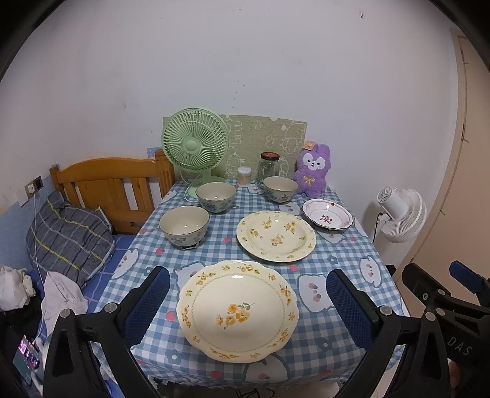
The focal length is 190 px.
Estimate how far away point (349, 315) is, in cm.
7.5
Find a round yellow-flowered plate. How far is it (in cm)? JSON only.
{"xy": [275, 236], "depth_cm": 50.6}
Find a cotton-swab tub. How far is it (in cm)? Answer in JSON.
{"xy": [243, 176], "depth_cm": 73.2}
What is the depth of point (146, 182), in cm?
79.4
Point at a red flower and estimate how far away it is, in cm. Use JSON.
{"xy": [327, 215], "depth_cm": 60.7}
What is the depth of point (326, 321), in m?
0.300
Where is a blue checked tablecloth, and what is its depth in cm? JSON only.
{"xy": [343, 263], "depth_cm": 43.1}
